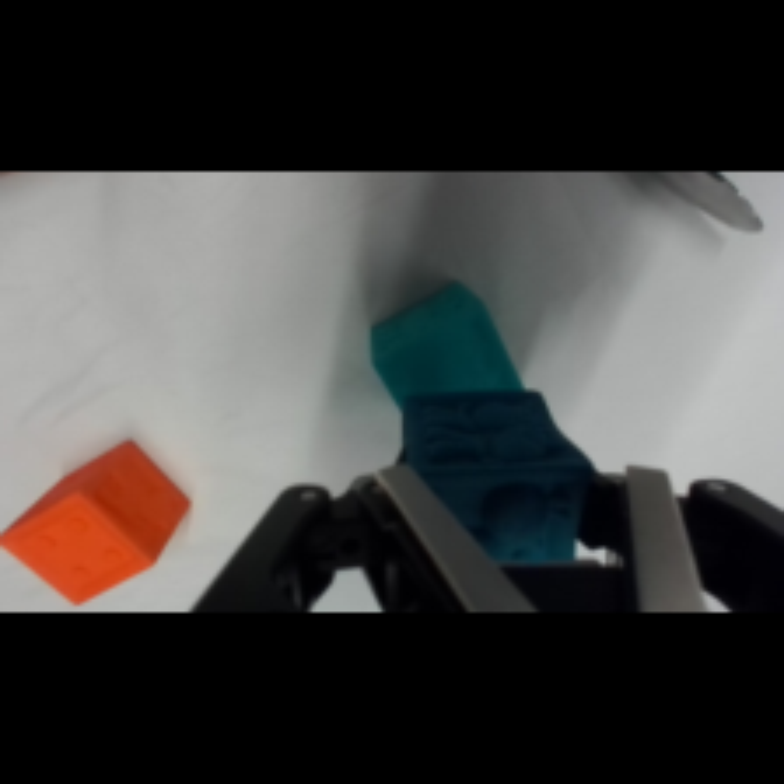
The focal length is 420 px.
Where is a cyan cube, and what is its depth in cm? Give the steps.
Position in the image: (446, 351)
Opposite edges: (387, 383), (496, 329)
Apparent span = sqrt((496 - 387)**2 + (383 - 329)**2) = 122 px
True span ~ 5.3 cm
Depth = focal length * true span / apparent span = 420 * 5.3 / 122 = 18.2 cm
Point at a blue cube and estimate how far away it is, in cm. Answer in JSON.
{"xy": [498, 463], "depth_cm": 12.4}
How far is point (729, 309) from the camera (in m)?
0.24
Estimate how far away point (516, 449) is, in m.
0.13
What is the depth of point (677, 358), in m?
0.24
